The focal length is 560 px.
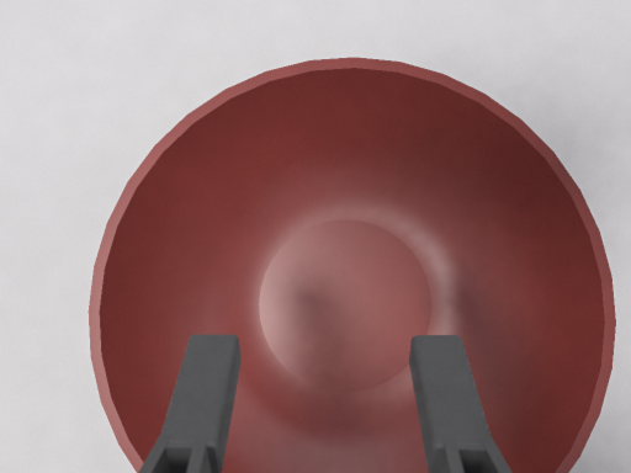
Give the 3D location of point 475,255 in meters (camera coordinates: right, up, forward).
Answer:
(0.052, -0.006, 0.181)

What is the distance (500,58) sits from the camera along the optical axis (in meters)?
0.193

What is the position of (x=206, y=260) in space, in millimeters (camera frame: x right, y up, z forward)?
(-35, -8, 180)

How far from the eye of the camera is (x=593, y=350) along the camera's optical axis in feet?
0.495

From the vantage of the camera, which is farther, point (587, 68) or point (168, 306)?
point (587, 68)

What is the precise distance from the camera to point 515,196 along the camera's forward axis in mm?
165

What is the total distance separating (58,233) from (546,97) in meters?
0.176

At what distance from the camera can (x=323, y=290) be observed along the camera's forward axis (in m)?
0.187

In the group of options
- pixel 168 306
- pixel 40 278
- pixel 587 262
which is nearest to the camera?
pixel 587 262

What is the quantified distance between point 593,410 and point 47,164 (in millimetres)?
188

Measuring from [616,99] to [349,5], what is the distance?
9.8 cm

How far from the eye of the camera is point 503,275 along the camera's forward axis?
17.6cm

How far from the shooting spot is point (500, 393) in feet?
0.562

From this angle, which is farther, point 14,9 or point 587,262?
point 14,9

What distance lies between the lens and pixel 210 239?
7.06 inches

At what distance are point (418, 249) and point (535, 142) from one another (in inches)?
2.10

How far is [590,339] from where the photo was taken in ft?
0.499
